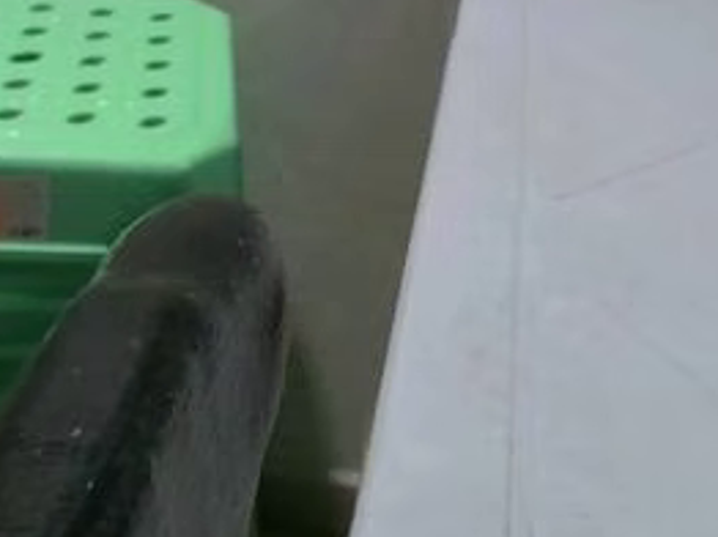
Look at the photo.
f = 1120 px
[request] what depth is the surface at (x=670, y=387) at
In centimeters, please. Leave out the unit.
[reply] 25.7
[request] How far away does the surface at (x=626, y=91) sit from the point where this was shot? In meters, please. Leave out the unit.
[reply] 0.416
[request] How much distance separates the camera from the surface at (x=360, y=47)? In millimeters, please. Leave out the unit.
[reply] 896
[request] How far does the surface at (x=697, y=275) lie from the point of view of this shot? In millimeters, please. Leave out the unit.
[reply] 304
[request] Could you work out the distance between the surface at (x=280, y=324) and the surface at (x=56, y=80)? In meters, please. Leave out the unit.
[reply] 0.619
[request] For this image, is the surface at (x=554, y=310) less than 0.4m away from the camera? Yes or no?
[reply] Yes
